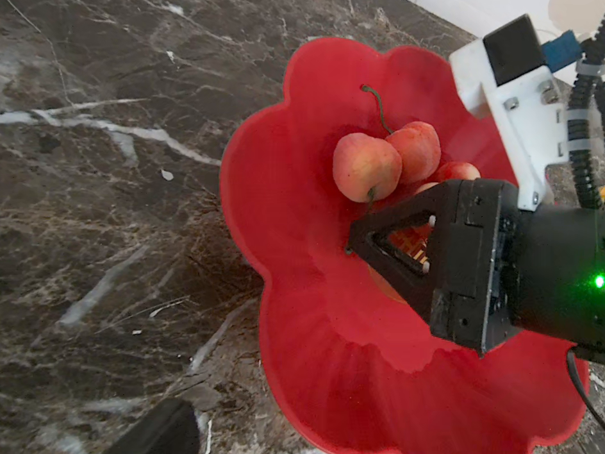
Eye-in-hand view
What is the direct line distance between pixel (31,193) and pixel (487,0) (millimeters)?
412 mm
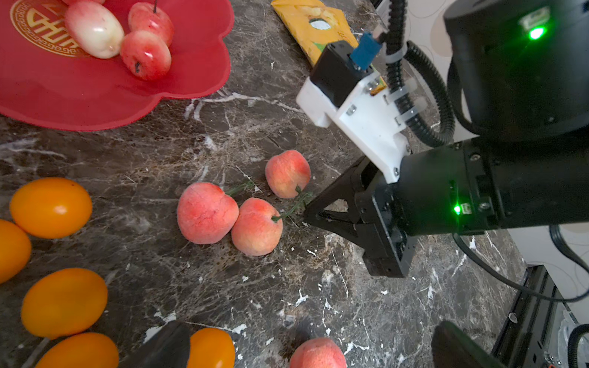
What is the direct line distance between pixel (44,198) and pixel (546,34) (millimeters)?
243 mm
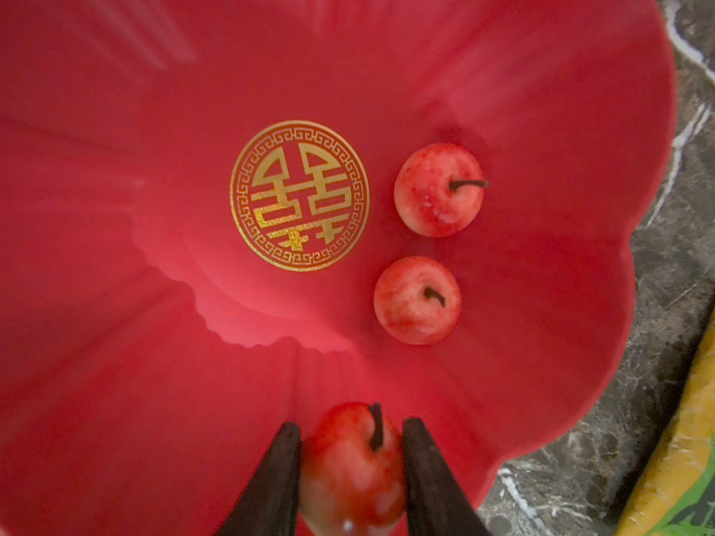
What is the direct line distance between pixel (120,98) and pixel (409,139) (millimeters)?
114 mm
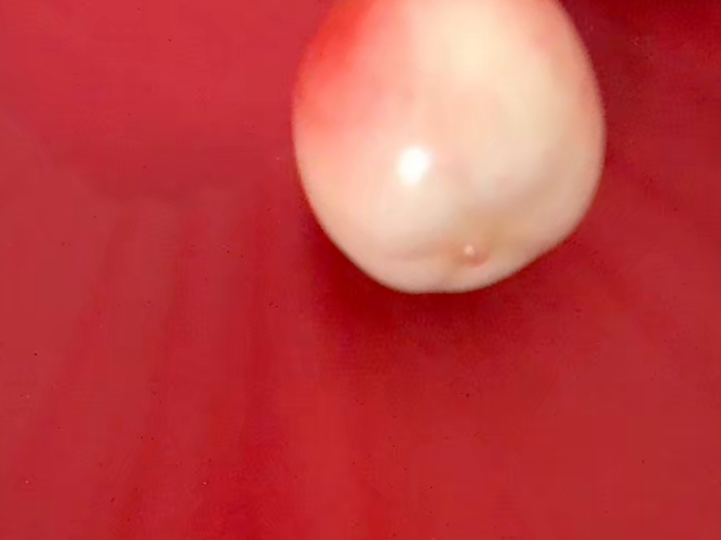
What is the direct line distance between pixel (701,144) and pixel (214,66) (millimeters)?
65 mm
